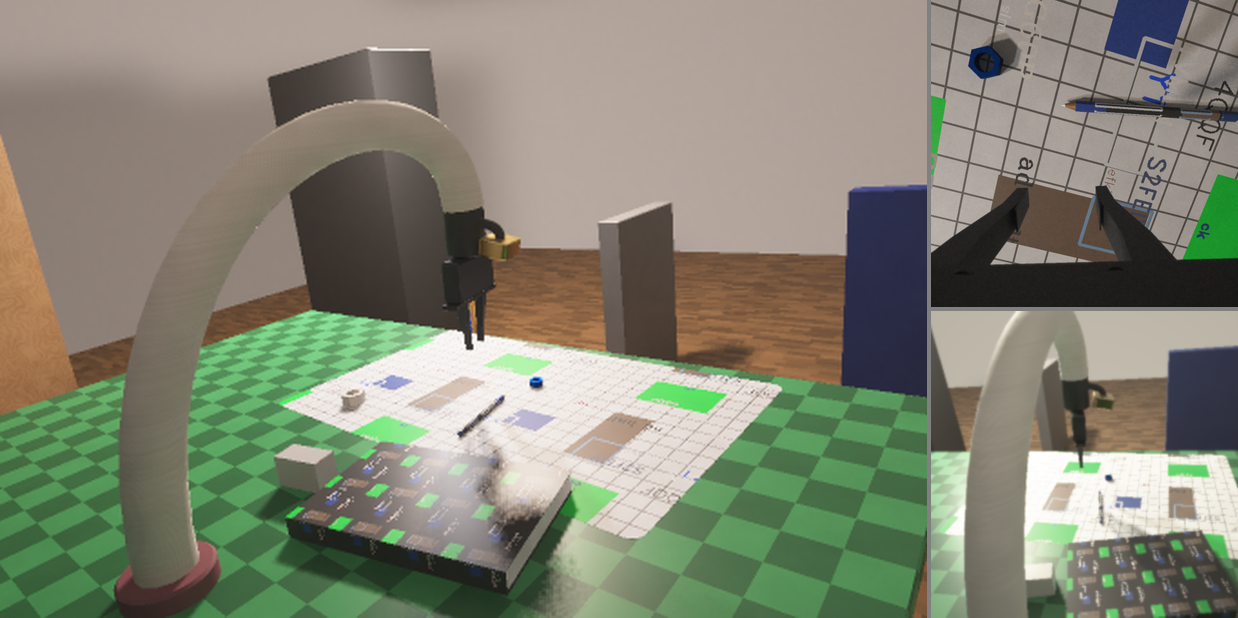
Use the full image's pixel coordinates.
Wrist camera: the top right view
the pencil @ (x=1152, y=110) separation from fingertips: 0.102 m.
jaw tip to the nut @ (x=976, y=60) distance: 0.117 m.
